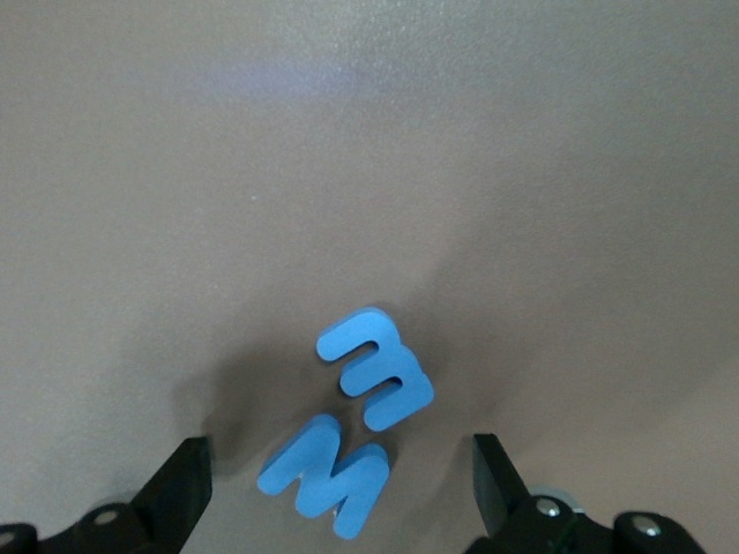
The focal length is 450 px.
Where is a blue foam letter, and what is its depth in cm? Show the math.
Pixel: (350, 485)
Opposite edges: (284, 446), (376, 500)
Span in the image = sqrt((376 - 284)^2 + (500 - 446)^2) = 107 px
True span ≈ 3.5 cm
Distance from the camera = focal length * true span / span in the image = 450 * 3.5 / 107 = 14.7 cm
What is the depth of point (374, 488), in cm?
14.6
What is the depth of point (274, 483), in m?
0.144
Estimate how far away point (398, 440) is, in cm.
15.0
